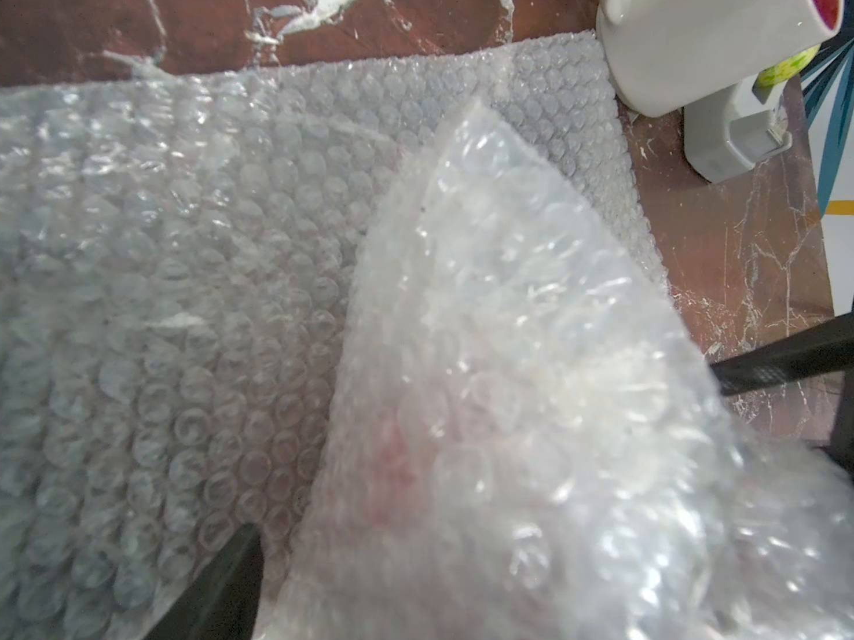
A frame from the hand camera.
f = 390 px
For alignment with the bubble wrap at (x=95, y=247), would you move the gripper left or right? left
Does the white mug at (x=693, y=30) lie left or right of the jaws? right
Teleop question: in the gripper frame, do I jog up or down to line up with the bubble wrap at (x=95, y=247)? up
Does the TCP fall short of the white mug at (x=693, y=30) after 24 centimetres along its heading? nope
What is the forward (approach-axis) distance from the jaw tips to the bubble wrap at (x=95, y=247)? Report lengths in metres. 0.037
